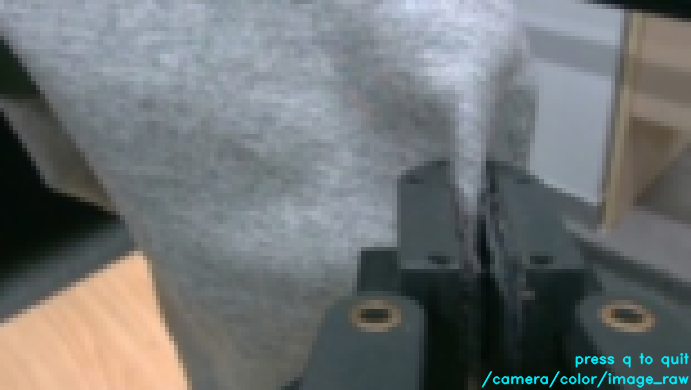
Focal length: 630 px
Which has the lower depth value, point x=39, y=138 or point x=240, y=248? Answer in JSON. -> {"value": "point x=240, y=248"}
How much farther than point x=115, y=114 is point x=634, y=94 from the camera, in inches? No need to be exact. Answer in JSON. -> {"value_in": 47}
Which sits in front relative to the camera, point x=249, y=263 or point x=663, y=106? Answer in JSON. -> {"value": "point x=249, y=263"}
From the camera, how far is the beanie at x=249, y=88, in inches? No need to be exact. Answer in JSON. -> {"value_in": 6}
